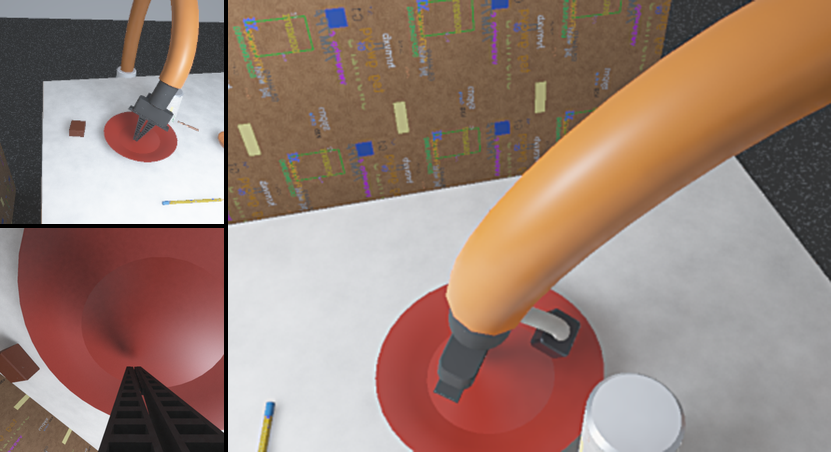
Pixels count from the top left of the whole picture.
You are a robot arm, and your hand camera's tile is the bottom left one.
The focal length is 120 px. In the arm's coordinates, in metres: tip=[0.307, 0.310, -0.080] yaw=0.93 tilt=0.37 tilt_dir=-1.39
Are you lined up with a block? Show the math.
Block: pixel (17, 364)
Spot straight below the gripper: (134, 361)
Offset right in the image ≈ -0.151 m
Offset up in the image ≈ -0.025 m
Image right, in the arm's axes = (cos(yaw), sin(yaw)) = (cos(0.93), sin(0.93)) = (0.598, 0.802)
Image up, in the arm's axes = (-sin(yaw), cos(yaw)) = (-0.802, 0.598)
Move = offset right × image right + offset up × image up = -0.151 × (0.598, 0.802) + (-0.025) × (-0.802, 0.598) = (-0.070, -0.136) m
Target = tip + move = (0.307, 0.310) + (-0.070, -0.136) = (0.237, 0.174) m
Length of the move = √((-0.070)² + (-0.136)²) = 0.153 m
Lined up (within 0.02 m)? 0.153 ≥ 0.02, so no
